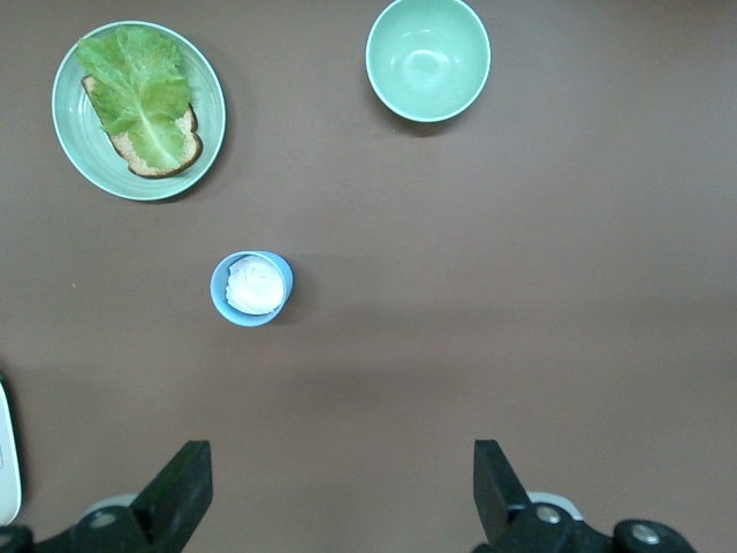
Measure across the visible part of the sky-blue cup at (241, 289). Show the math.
Actual span ≈ 8.4 cm
Opposite edges: (211, 289), (291, 289)
Apparent span = 291 - 211 = 80 px
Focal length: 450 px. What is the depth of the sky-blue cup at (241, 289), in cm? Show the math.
Distance = focal length × actual span / apparent span = 450 × 8.4 / 80 = 47.2 cm
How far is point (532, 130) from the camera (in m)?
0.54
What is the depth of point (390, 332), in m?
0.57
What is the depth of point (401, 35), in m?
0.51
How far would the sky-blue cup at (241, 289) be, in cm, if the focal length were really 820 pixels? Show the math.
Distance = focal length × actual span / apparent span = 820 × 8.4 / 80 = 86.1 cm
